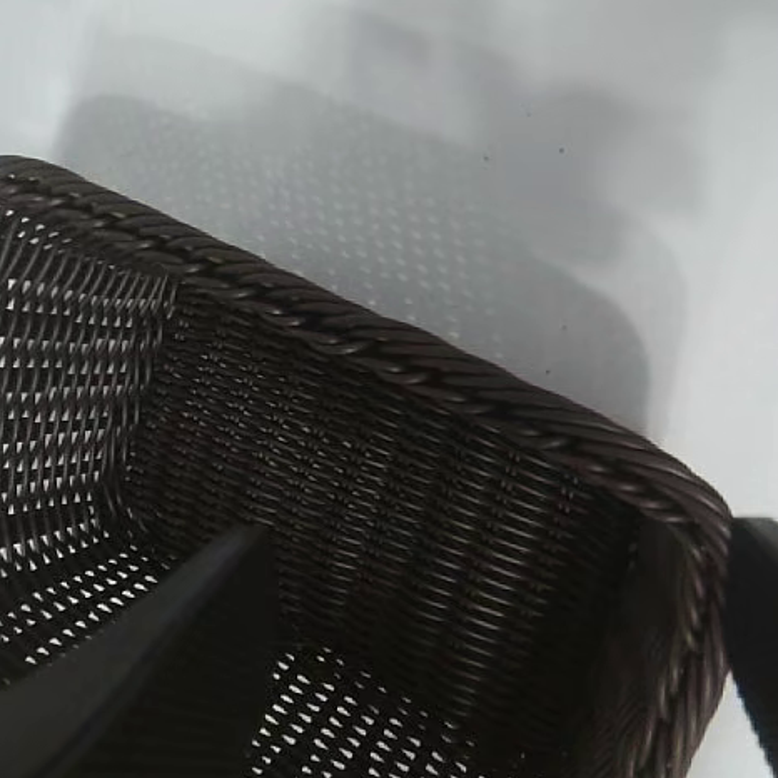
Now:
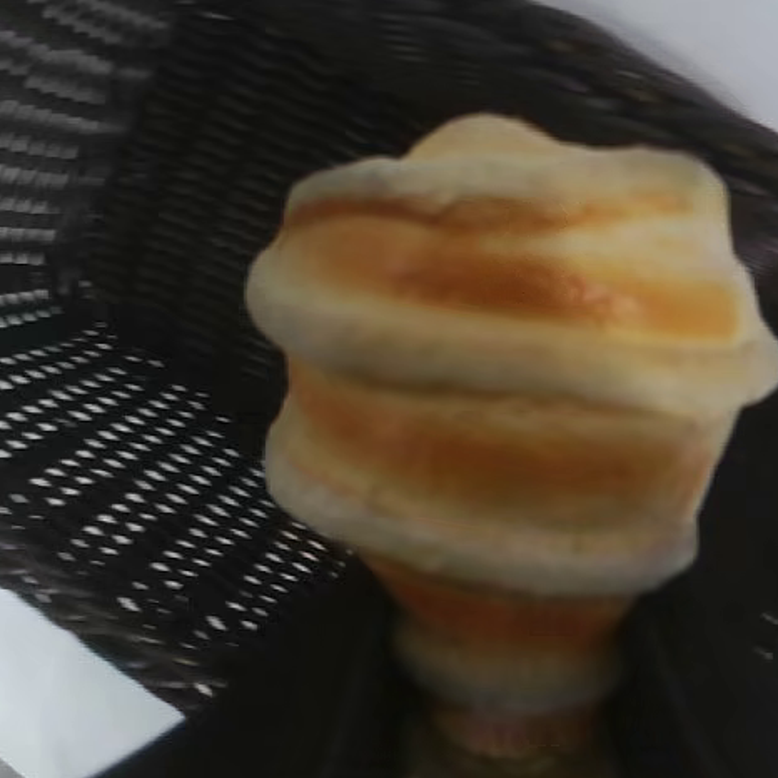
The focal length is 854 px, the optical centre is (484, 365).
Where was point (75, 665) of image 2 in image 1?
out of view
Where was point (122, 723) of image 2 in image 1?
out of view
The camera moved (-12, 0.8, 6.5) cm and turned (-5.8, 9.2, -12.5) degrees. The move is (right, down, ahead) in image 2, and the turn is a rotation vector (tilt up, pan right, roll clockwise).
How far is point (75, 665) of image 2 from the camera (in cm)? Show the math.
Same point in image 1: out of view, so can't triangulate
Depth by eye ≈ 30.1 cm
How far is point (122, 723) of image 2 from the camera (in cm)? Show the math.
Same point in image 1: out of view, so can't triangulate
Depth by eye ≈ 30.1 cm
